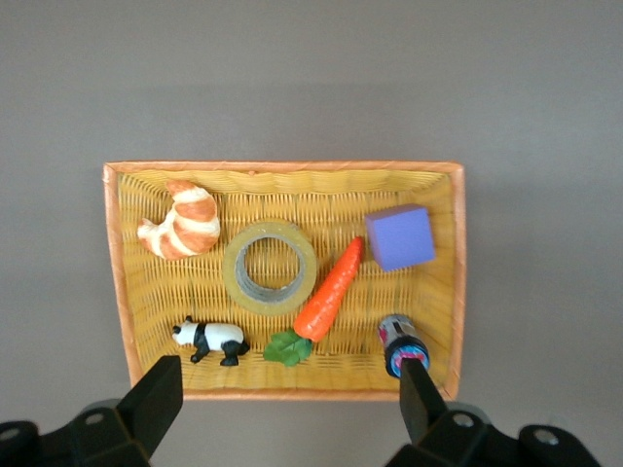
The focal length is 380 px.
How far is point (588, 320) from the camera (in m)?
0.51
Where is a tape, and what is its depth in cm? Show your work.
Pixel: (263, 301)
Edge pixels: (270, 221), (270, 315)
Span in the image = 315 - 221 = 94 px
Actual span: about 11.2 cm
Distance from the camera = focal length * actual span / span in the image = 380 * 11.2 / 94 = 45.3 cm
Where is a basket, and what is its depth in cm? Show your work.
Pixel: (323, 197)
Edge pixels: (114, 280), (464, 280)
Span in the image = 464 - 114 = 350 px
Actual span: about 39.5 cm
Distance from the camera = focal length * actual span / span in the image = 380 * 39.5 / 350 = 42.9 cm
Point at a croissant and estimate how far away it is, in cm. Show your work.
Pixel: (189, 231)
Edge pixels: (161, 257), (206, 191)
Span in the image = sqrt((206 - 161)^2 + (257 - 191)^2) = 80 px
Actual span: about 9.4 cm
Distance from the camera = focal length * actual span / span in the image = 380 * 9.4 / 80 = 44.6 cm
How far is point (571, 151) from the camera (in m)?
0.47
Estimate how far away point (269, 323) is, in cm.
49.9
